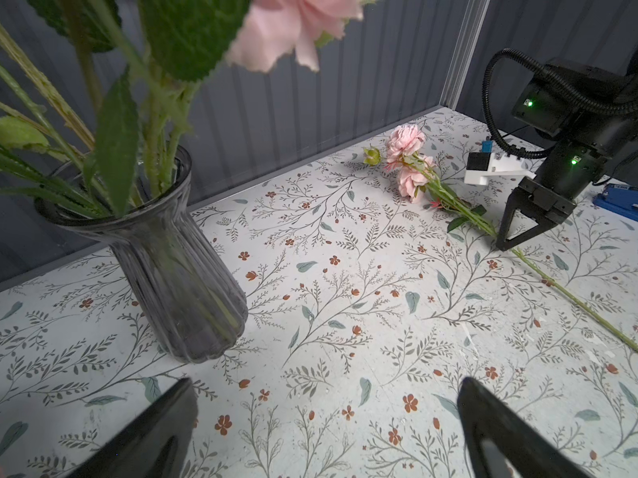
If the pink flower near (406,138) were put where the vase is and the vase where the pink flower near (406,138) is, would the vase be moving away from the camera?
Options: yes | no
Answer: yes
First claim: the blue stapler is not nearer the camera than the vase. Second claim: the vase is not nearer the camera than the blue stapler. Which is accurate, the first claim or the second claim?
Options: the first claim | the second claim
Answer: the first claim
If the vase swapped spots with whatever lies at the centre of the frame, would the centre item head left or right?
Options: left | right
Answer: left
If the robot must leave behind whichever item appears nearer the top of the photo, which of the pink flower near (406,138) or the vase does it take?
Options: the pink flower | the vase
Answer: the vase
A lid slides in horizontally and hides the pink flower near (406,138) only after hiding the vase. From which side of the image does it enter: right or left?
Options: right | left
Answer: left
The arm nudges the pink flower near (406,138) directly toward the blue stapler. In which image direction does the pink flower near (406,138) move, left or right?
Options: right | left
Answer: right
